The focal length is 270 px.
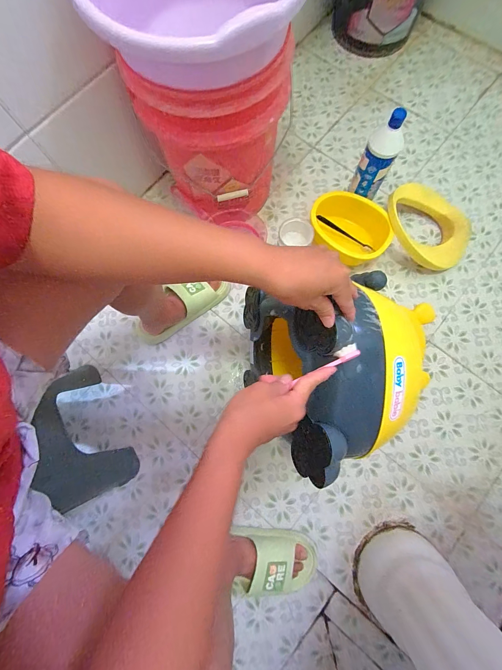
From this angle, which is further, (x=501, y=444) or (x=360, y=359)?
(x=501, y=444)

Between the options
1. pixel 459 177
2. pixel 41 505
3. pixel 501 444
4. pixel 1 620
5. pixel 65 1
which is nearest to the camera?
pixel 1 620

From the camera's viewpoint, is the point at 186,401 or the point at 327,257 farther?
the point at 186,401

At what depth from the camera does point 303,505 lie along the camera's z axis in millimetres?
651

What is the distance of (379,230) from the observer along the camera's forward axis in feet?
2.375

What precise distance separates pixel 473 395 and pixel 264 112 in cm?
80.6

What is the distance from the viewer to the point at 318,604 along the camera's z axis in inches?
24.36

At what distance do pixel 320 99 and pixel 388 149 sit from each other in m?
0.478

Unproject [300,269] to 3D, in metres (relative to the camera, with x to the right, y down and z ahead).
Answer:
(0.048, -0.064, 0.269)

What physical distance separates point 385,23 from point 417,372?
3.633ft

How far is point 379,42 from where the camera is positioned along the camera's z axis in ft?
2.967

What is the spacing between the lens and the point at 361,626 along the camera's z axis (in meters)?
0.606

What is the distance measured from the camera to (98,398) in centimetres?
72.3

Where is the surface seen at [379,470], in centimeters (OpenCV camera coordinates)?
(31.1, 32.9, 66.6)

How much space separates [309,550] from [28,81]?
3.598 ft

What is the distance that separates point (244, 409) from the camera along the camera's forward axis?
26.4cm

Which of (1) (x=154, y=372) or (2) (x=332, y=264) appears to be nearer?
(2) (x=332, y=264)

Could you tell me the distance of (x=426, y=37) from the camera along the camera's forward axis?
95.2 centimetres

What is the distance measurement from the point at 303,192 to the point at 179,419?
2.434 feet

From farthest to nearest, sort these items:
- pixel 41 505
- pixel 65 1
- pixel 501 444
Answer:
pixel 501 444, pixel 65 1, pixel 41 505

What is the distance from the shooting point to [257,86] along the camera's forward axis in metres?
0.454

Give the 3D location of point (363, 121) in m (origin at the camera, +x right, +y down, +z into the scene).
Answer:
(0.362, -0.686, 0.884)

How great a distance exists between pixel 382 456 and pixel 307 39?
1.343m
